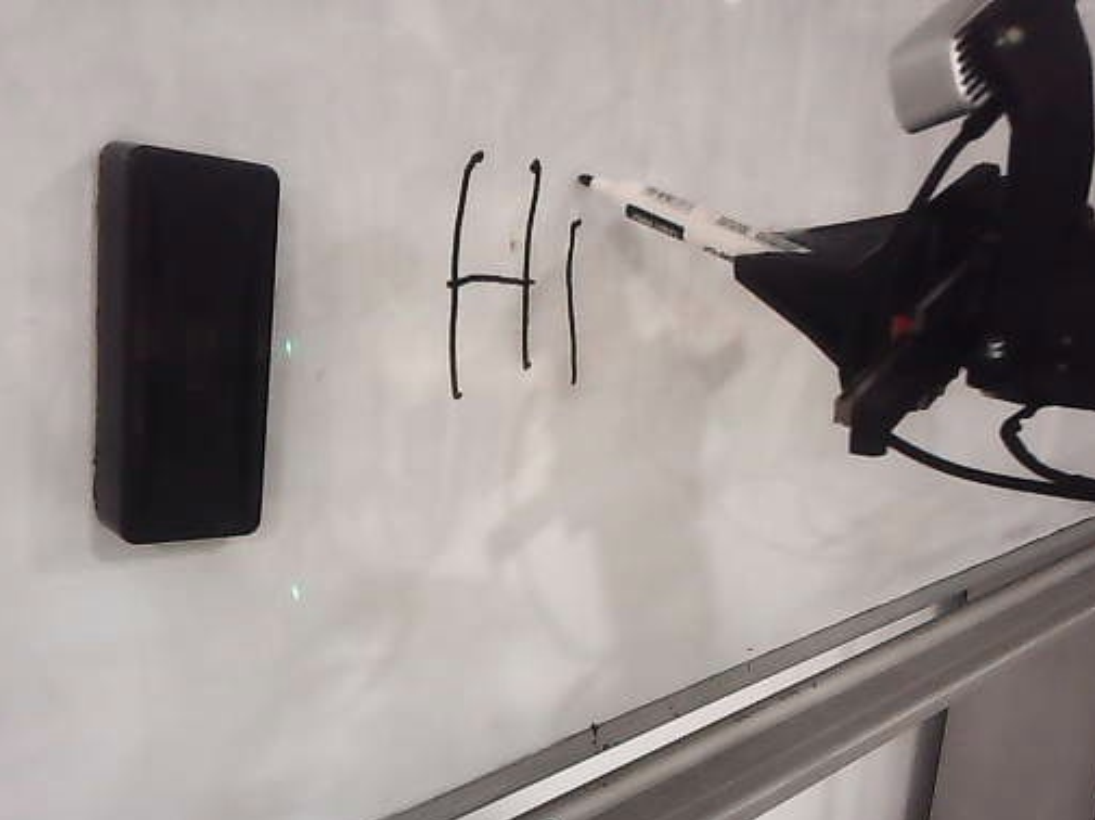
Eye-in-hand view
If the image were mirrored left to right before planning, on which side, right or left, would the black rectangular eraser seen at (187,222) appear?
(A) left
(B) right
(B) right
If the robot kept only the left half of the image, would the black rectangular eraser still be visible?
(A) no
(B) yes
(B) yes
